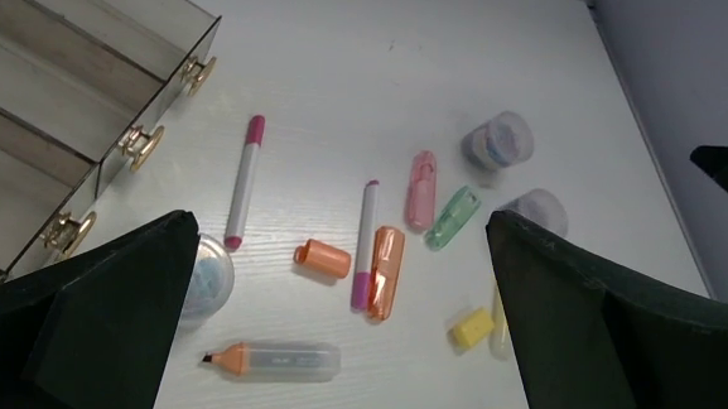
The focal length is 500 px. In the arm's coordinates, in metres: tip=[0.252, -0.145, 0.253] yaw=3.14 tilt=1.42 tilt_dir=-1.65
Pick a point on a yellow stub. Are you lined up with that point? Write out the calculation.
Yellow stub: at (467, 332)
Going straight down, the gripper lands at: (190, 345)
Error right in the image ≈ 0.231 m
Error up in the image ≈ 0.024 m
Image right, in the arm's axes = (cos(yaw), sin(yaw)) = (cos(3.14), sin(3.14)) = (-1.000, 0.002)
Image up, in the arm's axes = (-sin(yaw), cos(yaw)) = (-0.002, -1.000)
Move = error right · image right + error up · image up = 0.231 · (-1.000, 0.002) + 0.024 · (-0.002, -1.000) = (-0.231, -0.024) m
Target = tip + move = (0.252, -0.145) + (-0.231, -0.024) = (0.021, -0.169) m
Length of the move = √((-0.231)² + (-0.024)²) = 0.232 m
Lined up (within 0.02 m)? 0.232 ≥ 0.02, so no
